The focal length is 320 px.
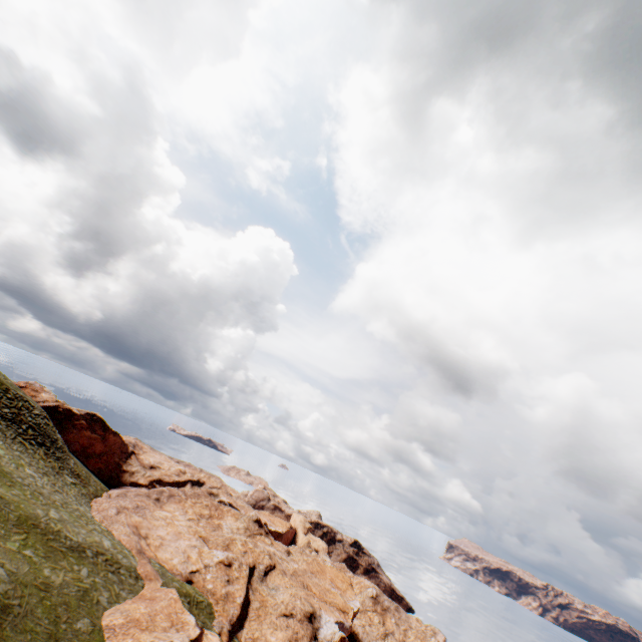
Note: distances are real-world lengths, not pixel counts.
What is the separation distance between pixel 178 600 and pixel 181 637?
25.6 ft

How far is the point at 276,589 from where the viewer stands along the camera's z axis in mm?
38562

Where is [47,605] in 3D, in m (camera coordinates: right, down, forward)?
(-14.34, 14.92, 16.84)

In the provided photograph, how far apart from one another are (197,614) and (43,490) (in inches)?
719

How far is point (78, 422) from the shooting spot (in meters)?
52.6

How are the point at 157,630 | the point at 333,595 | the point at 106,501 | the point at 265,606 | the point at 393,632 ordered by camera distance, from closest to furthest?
1. the point at 157,630
2. the point at 265,606
3. the point at 106,501
4. the point at 333,595
5. the point at 393,632

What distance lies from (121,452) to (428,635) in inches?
2570

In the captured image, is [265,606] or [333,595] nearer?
[265,606]

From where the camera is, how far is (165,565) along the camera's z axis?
33.0m

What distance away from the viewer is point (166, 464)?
3039 inches

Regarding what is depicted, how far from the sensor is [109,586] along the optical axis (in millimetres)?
22766

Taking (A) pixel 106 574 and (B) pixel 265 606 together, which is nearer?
(A) pixel 106 574

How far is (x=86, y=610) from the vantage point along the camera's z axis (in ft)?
61.9

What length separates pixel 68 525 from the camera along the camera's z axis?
25.7 metres

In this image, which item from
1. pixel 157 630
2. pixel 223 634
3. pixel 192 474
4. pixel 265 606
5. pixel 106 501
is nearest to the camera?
pixel 157 630

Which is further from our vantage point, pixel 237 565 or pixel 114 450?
pixel 114 450

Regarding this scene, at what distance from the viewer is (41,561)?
65.4 feet

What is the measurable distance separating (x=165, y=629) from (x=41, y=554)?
30.4 ft

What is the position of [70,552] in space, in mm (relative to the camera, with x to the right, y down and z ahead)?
(-17896, 16533, 22953)

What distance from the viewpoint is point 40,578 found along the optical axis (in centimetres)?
1839

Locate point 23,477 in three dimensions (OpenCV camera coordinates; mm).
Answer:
(-27015, 14259, 29156)

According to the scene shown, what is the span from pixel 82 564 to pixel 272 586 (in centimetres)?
2472

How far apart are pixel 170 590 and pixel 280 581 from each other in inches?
761
